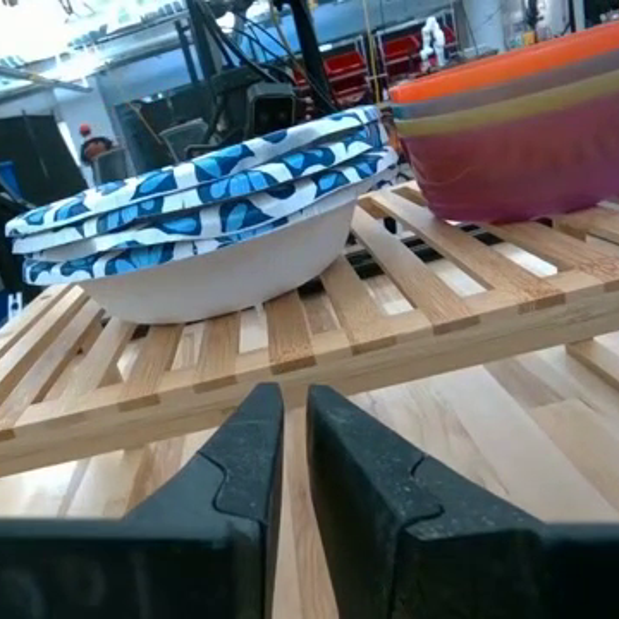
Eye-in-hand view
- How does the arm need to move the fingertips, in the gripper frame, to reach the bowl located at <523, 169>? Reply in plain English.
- 10.7 cm to the right, 3.0 cm up and 14.6 cm forward, gripper frame.
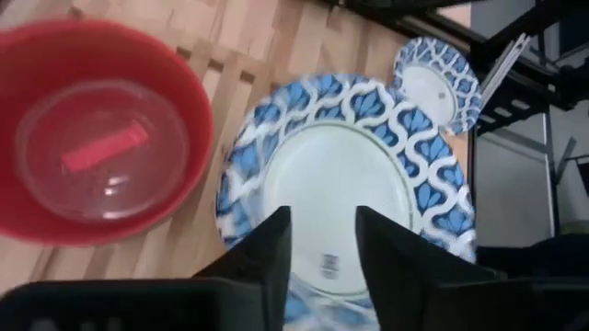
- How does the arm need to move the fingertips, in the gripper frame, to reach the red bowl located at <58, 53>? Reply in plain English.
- 14.2 cm to the left, 5.9 cm up and 7.7 cm forward, gripper frame.
